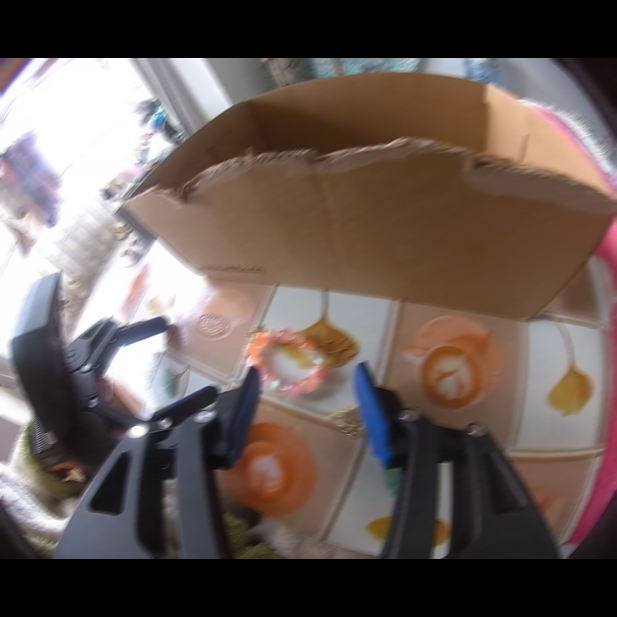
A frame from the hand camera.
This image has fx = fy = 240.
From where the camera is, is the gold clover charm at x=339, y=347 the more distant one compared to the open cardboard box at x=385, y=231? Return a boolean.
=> True
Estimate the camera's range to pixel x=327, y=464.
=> 121mm.
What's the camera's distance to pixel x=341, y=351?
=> 151mm.
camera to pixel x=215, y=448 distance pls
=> 66mm.
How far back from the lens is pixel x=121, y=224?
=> 1666mm.
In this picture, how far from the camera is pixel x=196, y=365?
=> 183mm.
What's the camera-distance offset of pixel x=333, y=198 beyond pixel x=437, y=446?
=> 32mm.
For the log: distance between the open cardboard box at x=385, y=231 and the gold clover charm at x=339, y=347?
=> 81mm.
